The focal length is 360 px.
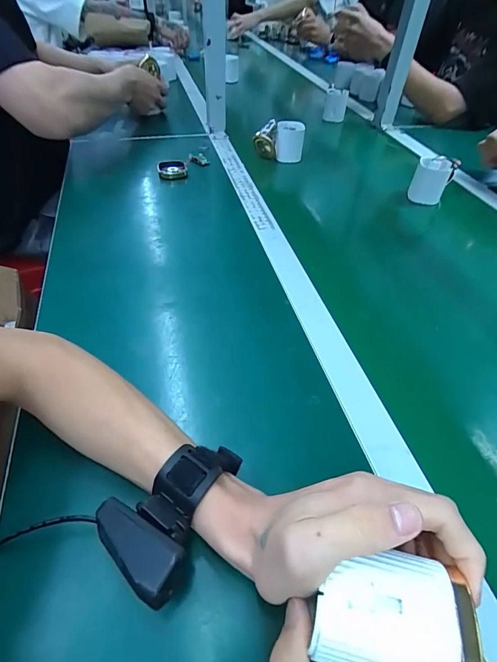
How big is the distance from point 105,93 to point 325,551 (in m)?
0.75

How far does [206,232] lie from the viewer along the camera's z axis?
0.54m

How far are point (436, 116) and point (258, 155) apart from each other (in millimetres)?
506

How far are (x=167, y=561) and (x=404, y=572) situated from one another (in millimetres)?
132

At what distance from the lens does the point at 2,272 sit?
29.27 inches

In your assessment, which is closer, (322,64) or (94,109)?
(94,109)

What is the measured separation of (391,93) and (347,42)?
0.27 metres

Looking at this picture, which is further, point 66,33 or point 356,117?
point 66,33

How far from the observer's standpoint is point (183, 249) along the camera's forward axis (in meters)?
0.51

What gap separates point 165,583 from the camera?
206 mm

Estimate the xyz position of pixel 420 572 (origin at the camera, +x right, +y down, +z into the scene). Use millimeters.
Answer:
(86, 121, 178)

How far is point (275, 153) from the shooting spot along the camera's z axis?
735 millimetres

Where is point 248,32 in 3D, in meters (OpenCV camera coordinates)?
(0.001, -1.331, 1.588)

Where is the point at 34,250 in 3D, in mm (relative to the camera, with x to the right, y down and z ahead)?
(-503, -189, 836)

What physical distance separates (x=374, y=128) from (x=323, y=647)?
3.391 ft

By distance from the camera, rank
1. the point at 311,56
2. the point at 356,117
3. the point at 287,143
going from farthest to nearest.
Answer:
the point at 311,56
the point at 356,117
the point at 287,143

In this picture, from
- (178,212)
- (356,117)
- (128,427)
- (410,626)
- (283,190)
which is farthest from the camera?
(356,117)

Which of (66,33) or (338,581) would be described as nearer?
(338,581)

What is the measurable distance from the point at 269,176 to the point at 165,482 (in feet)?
2.29

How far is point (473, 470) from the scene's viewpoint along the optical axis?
319 millimetres

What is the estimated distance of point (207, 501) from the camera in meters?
0.23

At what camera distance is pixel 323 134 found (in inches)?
37.72

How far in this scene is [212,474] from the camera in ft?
0.79
